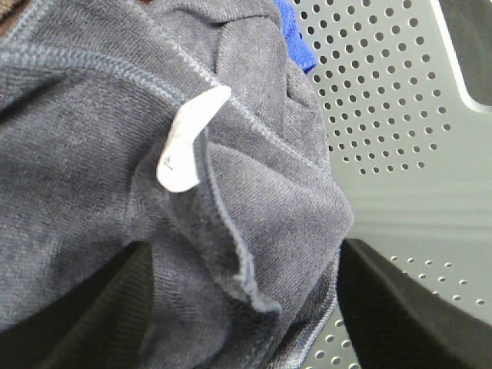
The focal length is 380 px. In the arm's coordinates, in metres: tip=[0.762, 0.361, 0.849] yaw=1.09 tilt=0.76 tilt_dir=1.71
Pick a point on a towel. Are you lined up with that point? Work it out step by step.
Towel: pixel (99, 154)
Spot straight below the gripper: (189, 252)
Gap right in the image ~ -0.032 m
Gap up in the image ~ 0.036 m
Image right, in the arm's axes = (cos(yaw), sin(yaw)) = (cos(1.09), sin(1.09)) = (0.462, 0.887)
Image up, in the arm's axes = (-sin(yaw), cos(yaw)) = (-0.887, 0.462)
Move = gap right * image right + gap up * image up = -0.032 * (0.462, 0.887) + 0.036 * (-0.887, 0.462) = (-0.047, -0.012) m
Target = tip + move = (0.762, 0.361) + (-0.047, -0.012) = (0.715, 0.349) m
Length of the move = sqrt((-0.047)**2 + (-0.012)**2) = 0.049 m
Lined up (within 0.02 m)? 0.049 >= 0.02, so no
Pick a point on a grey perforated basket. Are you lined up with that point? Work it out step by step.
Grey perforated basket: pixel (400, 116)
Spot straight below the gripper: (189, 252)
Gap right in the image ~ 0.145 m
Gap up in the image ~ 0.071 m
Image right, in the arm's axes = (cos(yaw), sin(yaw)) = (cos(1.09), sin(1.09)) = (0.462, 0.887)
Image up, in the arm's axes = (-sin(yaw), cos(yaw)) = (-0.887, 0.462)
Move = gap right * image right + gap up * image up = 0.145 * (0.462, 0.887) + 0.071 * (-0.887, 0.462) = (0.004, 0.161) m
Target = tip + move = (0.762, 0.361) + (0.004, 0.161) = (0.766, 0.522) m
Length of the move = sqrt(0.004**2 + 0.161**2) = 0.161 m
Lined up (within 0.02 m)? 0.161 >= 0.02, so no
